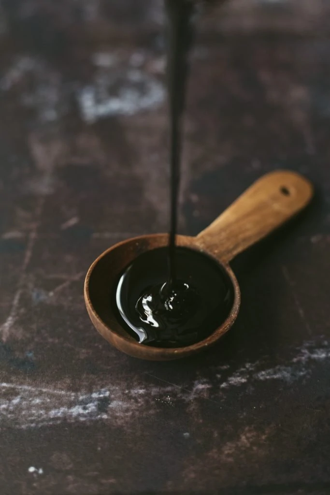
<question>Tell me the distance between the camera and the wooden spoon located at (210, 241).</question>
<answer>25.2 cm</answer>
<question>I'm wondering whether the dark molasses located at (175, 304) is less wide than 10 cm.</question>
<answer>yes</answer>
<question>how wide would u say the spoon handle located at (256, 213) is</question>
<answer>1.8 cm</answer>
